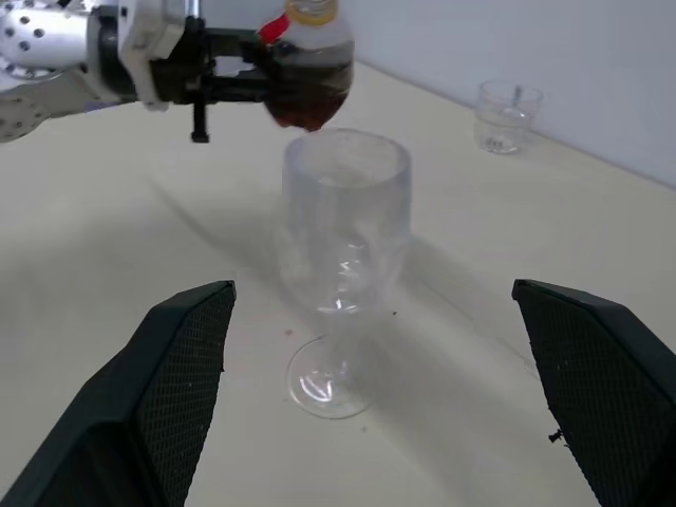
### Please report the distance between the lens and the dark drink at x=306, y=100. Use cm. Leave out the unit.
30.1

### Please report the distance between the lens and point x=250, y=278. Use cm. Leave out the unit.
37.6

### Please report the distance between the lens and point x=546, y=143. Use cm. Leave out the unit.
62.7

### Please report the distance between the lens and point x=595, y=166. Use cm. Leave out the unit.
58.1

### Please report the distance between the lens and point x=461, y=438. Use cm. Leave out the unit.
27.3

### Please report the distance between the lens and point x=306, y=144. Use cm. Leave out the unit.
20.4

### How far off is point x=582, y=389 from whoever took this picture in cm? Leave out the unit.
7.6

### Find the distance between point x=187, y=89 and the camera. Use cm. Leave out the unit.
28.4

